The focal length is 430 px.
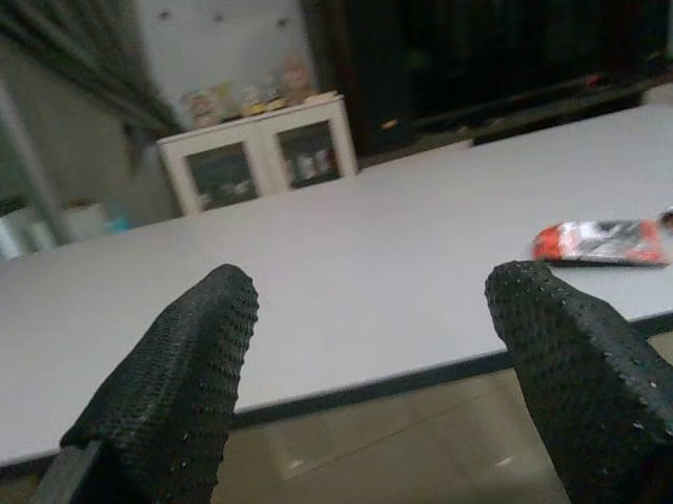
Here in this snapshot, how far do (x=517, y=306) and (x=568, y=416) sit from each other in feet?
0.083

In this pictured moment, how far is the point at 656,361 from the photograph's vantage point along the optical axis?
6.2 cm

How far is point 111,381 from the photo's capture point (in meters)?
0.063

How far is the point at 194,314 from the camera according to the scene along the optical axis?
0.246 feet

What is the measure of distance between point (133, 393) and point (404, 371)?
0.242m

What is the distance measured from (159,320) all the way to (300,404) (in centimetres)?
22.8

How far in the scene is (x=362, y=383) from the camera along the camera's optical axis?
11.16 inches

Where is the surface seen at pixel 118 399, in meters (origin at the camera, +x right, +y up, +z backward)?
(-0.031, -0.021, -0.060)

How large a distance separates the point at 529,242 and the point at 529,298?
0.370 meters

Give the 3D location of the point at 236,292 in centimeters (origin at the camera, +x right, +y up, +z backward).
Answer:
(-2.2, -0.9, -9.0)

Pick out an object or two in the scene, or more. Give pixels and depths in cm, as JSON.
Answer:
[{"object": "red wrapper", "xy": [598, 240], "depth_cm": 36.7}]

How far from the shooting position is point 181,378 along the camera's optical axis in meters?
0.063

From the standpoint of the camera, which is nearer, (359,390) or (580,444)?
(580,444)

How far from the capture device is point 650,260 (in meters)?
0.337

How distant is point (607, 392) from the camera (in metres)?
0.062

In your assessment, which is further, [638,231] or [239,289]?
[638,231]

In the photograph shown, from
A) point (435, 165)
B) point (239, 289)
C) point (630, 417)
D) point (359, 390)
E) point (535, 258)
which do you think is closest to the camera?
point (630, 417)

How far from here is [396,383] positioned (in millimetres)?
285
